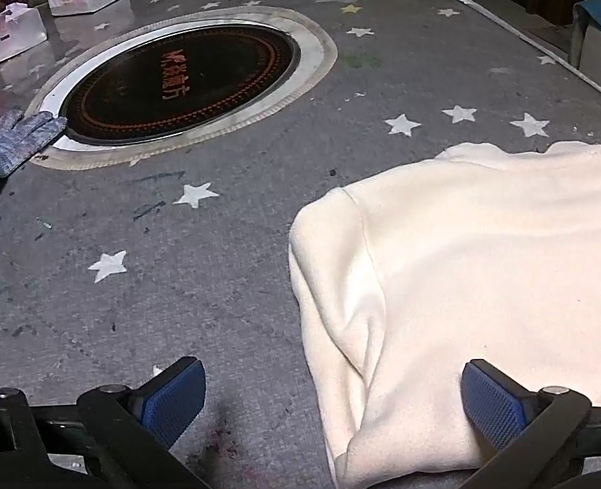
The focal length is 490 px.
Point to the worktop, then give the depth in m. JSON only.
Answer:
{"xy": [215, 246], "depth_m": 0.255}

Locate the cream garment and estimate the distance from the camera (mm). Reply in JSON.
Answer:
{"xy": [527, 266], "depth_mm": 196}

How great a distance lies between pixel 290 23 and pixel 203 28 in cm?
10.7

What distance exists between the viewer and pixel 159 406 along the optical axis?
10.9cm

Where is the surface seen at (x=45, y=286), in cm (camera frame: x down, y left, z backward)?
(2.4, 14.7, -25.0)

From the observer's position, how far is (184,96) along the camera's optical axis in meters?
0.393

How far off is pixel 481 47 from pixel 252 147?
245mm

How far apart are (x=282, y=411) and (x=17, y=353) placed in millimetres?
146

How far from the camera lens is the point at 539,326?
174 millimetres

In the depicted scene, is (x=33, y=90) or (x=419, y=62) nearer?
(x=419, y=62)

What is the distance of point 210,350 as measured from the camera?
21.0cm

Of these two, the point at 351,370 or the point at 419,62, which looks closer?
the point at 351,370

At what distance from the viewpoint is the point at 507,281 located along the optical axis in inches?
7.54

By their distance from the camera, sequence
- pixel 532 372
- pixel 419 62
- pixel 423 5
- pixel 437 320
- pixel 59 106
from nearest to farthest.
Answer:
pixel 532 372 → pixel 437 320 → pixel 419 62 → pixel 59 106 → pixel 423 5

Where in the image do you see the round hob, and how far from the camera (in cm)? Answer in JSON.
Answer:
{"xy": [182, 84], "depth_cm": 41.1}

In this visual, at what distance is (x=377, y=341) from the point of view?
0.177 metres

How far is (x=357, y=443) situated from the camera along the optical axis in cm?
14.1

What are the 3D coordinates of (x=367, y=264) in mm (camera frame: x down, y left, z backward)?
(9, -29, -207)

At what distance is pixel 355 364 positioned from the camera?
183 millimetres

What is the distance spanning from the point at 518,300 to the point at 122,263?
0.202 meters
